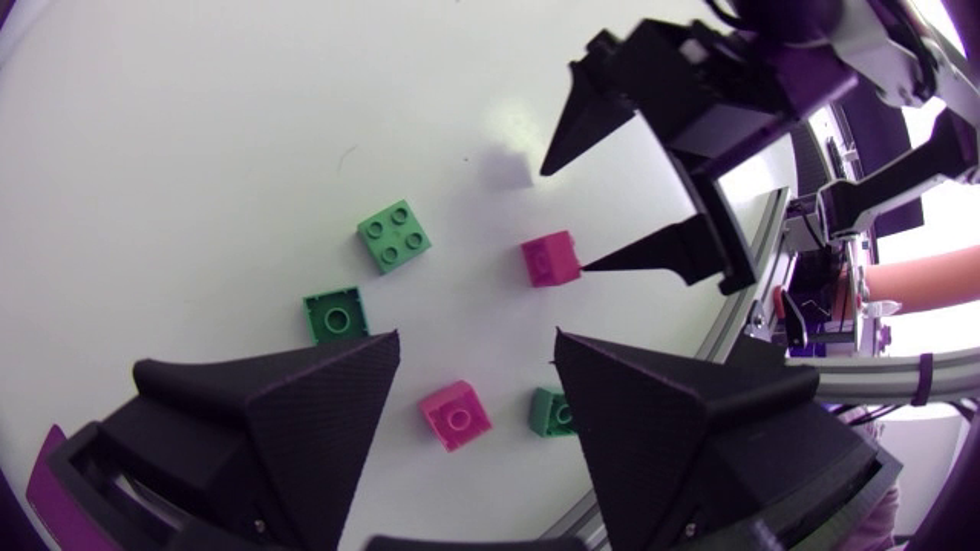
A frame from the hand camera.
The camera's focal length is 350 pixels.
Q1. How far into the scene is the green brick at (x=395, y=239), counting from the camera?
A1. The depth is 187 millimeters.

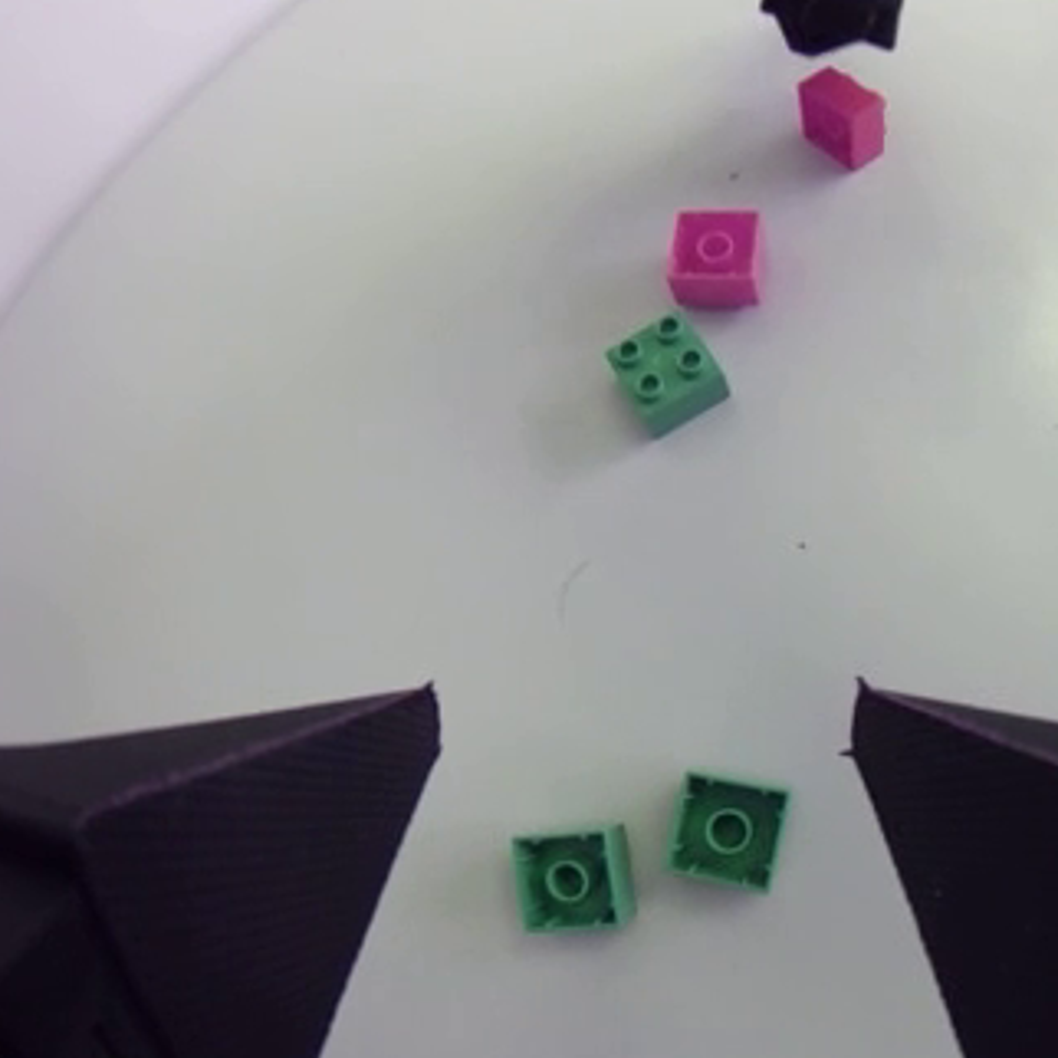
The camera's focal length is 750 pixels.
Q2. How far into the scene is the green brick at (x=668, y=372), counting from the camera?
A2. The depth is 249 millimeters.

